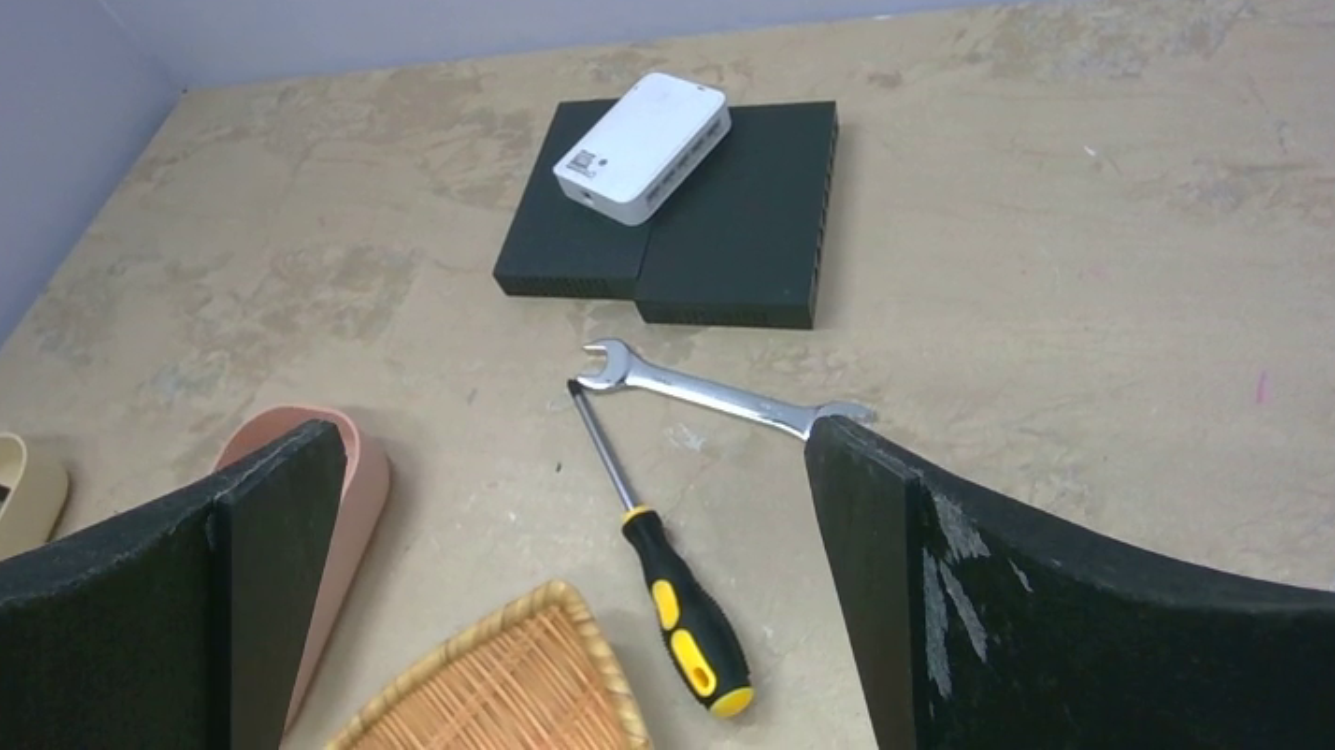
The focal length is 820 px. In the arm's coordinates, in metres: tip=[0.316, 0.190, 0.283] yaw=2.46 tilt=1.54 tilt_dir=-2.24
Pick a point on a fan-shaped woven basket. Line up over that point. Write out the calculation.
Fan-shaped woven basket: pixel (518, 685)
Going straight down, the gripper lands: below the picture
Offset right in the picture ≈ -0.113 m
Offset up in the picture ≈ 0.038 m
Picture right, in the arm's axes = (cos(yaw), sin(yaw)) = (cos(2.46), sin(2.46)) = (-0.777, 0.630)
Picture up, in the arm's axes = (-sin(yaw), cos(yaw)) = (-0.630, -0.777)
Move = offset right · picture right + offset up · picture up = -0.113 · (-0.777, 0.630) + 0.038 · (-0.630, -0.777) = (0.064, -0.101) m
New position = tip + move = (0.316, 0.190) + (0.064, -0.101) = (0.380, 0.089) m
Distance to move = √(0.064² + (-0.101)²) = 0.120 m
Lined up to begin with (within 0.02 m)? 0.120 ≥ 0.02, so no
